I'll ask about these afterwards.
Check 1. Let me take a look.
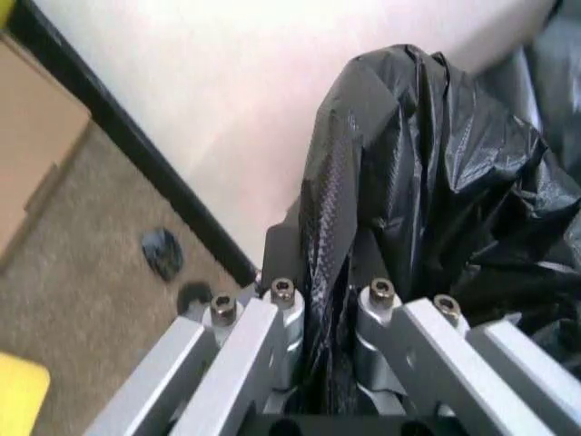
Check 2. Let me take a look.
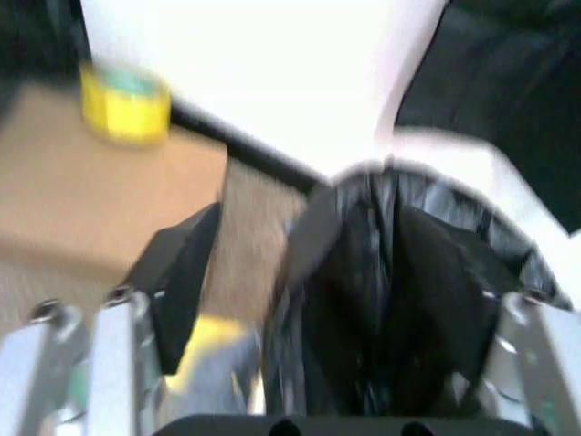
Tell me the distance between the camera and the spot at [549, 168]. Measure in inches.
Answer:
14.7
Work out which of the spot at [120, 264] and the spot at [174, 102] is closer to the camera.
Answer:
spot at [120, 264]
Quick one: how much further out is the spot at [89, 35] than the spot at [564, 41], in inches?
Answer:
6.2
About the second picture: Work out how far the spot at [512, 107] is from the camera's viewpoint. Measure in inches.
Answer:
13.9
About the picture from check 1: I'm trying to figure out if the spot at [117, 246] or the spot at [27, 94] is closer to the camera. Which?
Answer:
spot at [27, 94]
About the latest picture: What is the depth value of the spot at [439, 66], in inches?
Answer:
12.8
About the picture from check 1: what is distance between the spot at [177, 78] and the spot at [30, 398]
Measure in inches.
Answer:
11.3
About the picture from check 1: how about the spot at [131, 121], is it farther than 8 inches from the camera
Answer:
Yes
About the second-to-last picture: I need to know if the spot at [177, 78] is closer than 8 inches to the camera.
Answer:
No
